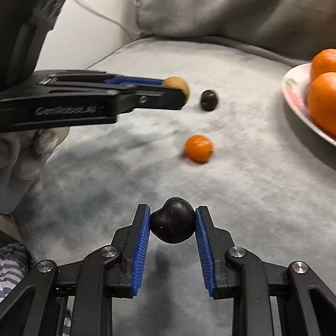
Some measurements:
Let me know whether the dark fruit near (173, 225) is farther from the camera than 6.5 centimeters. yep
Between the dark fruit near (173, 225) and the point at (151, 9), how far is it? Report lengths in centimetres. Number only. 46.0
How much distance separates the camera from the point at (204, 169)? Report lengths in centimetres. Number only. 19.1
What's the camera's distance to the point at (206, 12)? Report lengths in centimetres. Number only. 30.2
whats closer to the camera the point at (76, 230) or the point at (151, 9) point at (76, 230)
In this picture, how far from the camera is the point at (67, 110)? Report lengths in centimetres. Number only. 9.9
